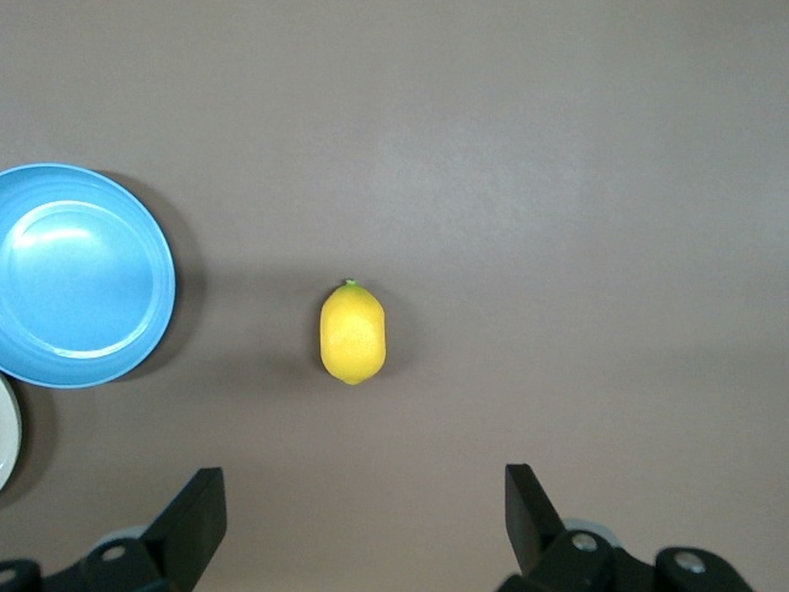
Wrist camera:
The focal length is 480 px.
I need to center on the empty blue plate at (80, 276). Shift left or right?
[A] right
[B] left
[B]
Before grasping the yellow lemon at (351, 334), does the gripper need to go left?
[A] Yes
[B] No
[A]
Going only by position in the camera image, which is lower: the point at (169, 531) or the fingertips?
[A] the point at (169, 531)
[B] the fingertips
[A]
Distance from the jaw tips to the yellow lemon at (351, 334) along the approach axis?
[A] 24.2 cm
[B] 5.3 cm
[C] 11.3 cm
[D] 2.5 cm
[A]
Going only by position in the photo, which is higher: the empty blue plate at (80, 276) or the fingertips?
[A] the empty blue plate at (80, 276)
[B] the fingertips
[A]
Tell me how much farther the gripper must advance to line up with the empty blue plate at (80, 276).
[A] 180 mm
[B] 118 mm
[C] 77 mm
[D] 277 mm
[D]
